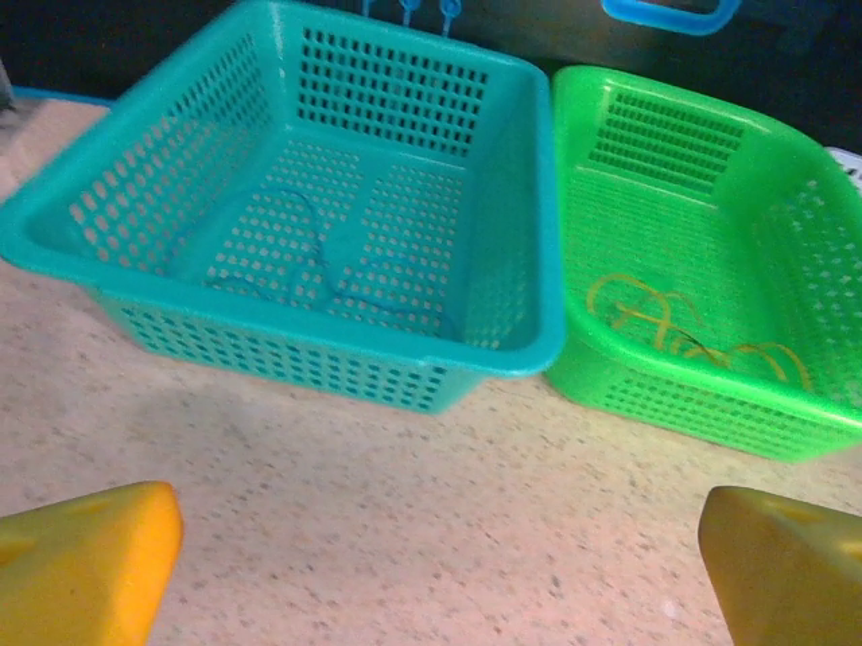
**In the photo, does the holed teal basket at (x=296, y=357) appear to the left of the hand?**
Yes

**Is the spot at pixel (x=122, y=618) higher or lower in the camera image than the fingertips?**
Lower

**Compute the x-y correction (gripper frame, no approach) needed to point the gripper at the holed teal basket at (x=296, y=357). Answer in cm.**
Left by 7.5 cm / down by 7.0 cm

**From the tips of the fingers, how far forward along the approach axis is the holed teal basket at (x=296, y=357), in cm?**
About 17.0 cm

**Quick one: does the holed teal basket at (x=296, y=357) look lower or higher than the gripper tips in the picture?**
Higher

